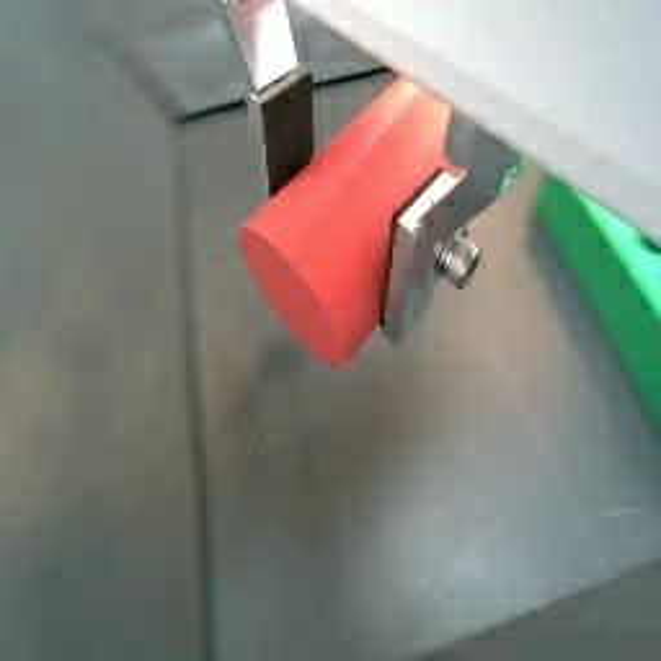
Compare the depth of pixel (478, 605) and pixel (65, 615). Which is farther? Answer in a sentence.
When pixel (478, 605) and pixel (65, 615) are compared by camera distance, the farther is pixel (478, 605).
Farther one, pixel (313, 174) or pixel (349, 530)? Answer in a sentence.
Between pixel (313, 174) and pixel (349, 530), the one lying at greater depth is pixel (349, 530).
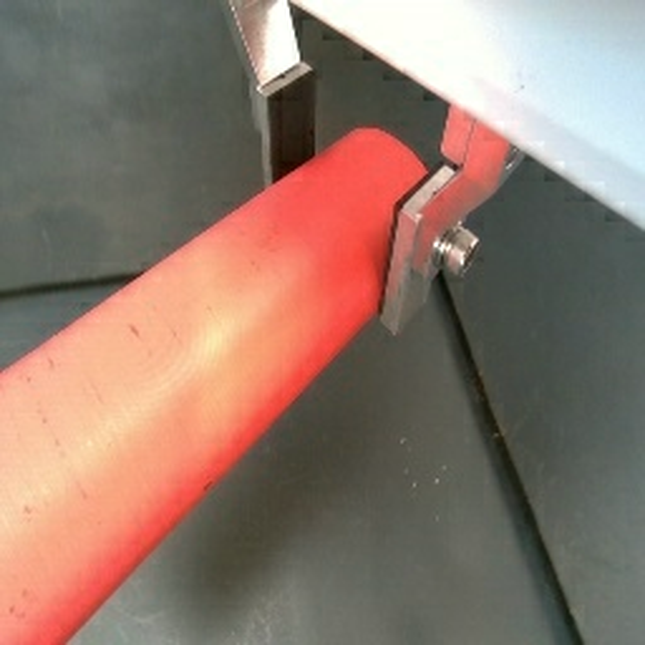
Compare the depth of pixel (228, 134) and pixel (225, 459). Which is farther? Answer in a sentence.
When pixel (228, 134) and pixel (225, 459) are compared by camera distance, the farther is pixel (228, 134).
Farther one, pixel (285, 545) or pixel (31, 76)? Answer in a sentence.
Between pixel (285, 545) and pixel (31, 76), the one lying at greater depth is pixel (31, 76).
